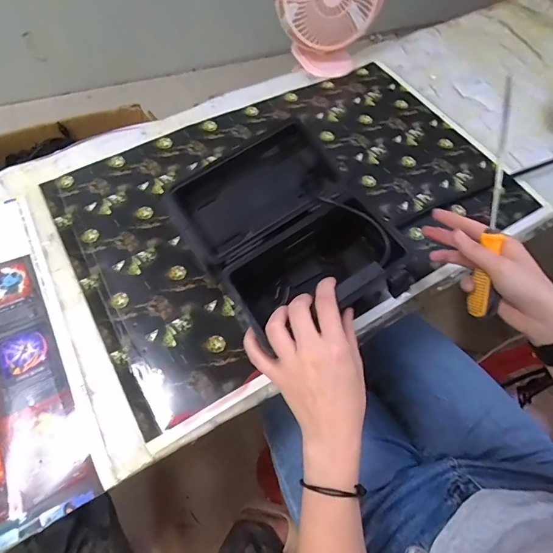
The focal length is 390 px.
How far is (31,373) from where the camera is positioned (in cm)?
41.0

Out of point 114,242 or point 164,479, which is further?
point 164,479

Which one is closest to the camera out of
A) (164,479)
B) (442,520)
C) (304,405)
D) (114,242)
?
(304,405)

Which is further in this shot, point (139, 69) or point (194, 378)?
point (139, 69)

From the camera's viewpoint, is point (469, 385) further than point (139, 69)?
No

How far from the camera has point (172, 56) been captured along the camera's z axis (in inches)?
64.11

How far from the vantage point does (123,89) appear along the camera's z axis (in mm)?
1747

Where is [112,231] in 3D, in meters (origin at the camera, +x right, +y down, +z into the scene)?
(-0.207, -0.057, 0.491)

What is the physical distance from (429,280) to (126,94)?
69.85 inches

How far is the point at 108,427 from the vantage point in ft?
1.280

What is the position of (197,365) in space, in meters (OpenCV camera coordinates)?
(-0.086, 0.096, 0.420)

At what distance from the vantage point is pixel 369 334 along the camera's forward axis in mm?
460

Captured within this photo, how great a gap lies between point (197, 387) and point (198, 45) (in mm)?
1562

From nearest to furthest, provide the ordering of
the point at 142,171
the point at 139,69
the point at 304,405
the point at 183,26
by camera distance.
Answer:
the point at 304,405 < the point at 142,171 < the point at 183,26 < the point at 139,69

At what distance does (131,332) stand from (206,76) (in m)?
1.630

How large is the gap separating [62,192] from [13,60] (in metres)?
1.525

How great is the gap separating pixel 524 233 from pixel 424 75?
1.043ft

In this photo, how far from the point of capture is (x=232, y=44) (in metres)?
1.477

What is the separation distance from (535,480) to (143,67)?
73.93 inches

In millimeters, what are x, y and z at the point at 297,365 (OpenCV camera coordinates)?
(18, 78, 339)

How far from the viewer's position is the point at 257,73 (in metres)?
1.609

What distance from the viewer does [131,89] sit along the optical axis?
1.749 m

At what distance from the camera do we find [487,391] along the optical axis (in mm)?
540
